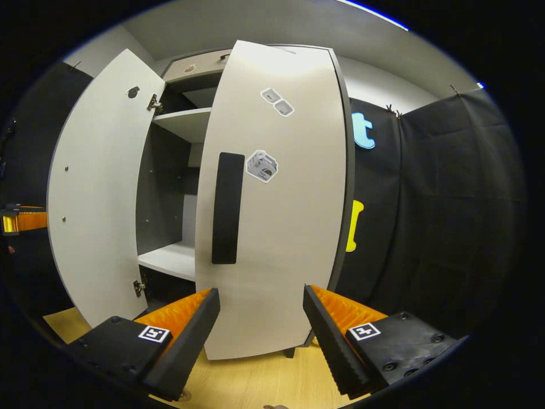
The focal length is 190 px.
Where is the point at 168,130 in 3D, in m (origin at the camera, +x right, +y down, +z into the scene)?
(-0.321, -0.270, 0.459)

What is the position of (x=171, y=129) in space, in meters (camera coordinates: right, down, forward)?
(-0.306, -0.268, 0.451)

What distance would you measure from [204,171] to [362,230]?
0.916m

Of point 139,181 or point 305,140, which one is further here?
point 139,181

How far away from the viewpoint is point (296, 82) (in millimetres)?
303

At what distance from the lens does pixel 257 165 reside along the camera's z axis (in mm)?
295

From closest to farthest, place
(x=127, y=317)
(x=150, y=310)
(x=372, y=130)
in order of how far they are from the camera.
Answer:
(x=127, y=317)
(x=150, y=310)
(x=372, y=130)

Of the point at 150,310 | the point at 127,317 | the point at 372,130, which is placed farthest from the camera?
the point at 372,130

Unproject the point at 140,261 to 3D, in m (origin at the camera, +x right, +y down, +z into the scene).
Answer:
(-0.348, 0.172, 0.366)

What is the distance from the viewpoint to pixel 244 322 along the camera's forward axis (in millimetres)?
312

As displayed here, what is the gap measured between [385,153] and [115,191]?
123.7cm

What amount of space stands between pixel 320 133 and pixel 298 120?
5.1 cm

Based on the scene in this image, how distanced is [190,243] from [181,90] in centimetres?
62.8

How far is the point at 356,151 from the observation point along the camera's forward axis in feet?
2.966

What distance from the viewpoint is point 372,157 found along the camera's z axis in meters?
0.902

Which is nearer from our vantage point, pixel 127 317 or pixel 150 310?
pixel 127 317

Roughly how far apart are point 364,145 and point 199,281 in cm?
105.6

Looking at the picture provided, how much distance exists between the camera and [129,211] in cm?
34.0

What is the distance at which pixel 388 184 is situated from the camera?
2.962 ft

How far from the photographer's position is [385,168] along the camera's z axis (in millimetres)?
900

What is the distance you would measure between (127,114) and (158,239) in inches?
16.83

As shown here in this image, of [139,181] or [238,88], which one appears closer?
[238,88]

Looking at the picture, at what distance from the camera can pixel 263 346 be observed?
326 mm
